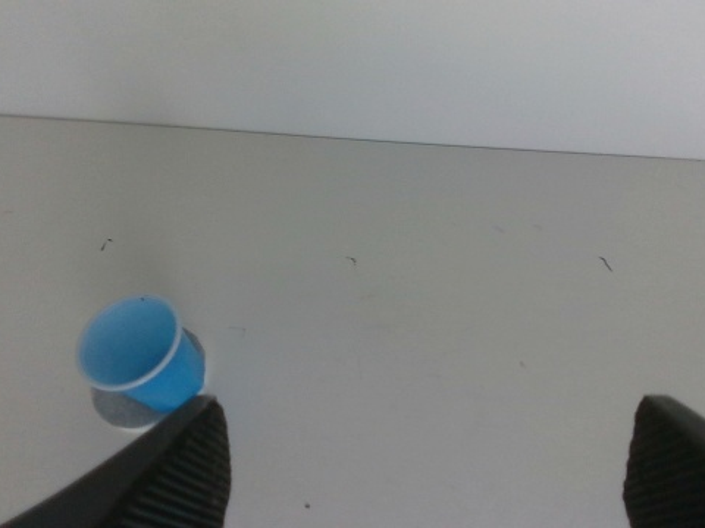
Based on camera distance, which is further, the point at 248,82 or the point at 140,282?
the point at 248,82

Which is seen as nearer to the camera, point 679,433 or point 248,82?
point 679,433

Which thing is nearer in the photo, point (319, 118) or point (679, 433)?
point (679, 433)

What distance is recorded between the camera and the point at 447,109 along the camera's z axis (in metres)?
0.61

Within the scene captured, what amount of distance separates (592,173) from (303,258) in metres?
0.27

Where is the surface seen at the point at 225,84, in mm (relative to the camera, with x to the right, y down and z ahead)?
(-118, -168, 632)

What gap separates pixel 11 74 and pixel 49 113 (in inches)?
2.02

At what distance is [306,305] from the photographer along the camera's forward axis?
567 millimetres

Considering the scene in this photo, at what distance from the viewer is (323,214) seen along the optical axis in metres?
0.61

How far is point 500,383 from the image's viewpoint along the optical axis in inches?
19.68

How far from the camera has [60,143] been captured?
2.177 ft

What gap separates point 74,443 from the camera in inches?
19.74

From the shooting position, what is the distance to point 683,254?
535 millimetres

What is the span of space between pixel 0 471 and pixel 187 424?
477 millimetres

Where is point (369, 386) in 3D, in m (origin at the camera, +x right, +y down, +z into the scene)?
(0.013, 0.095, 0.516)

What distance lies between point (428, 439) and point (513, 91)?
0.998 ft

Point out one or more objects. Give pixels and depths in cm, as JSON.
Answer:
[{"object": "mat", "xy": [121, 408], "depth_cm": 50.4}, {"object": "cup", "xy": [140, 349], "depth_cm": 49.8}]

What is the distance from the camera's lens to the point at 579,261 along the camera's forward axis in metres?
0.55
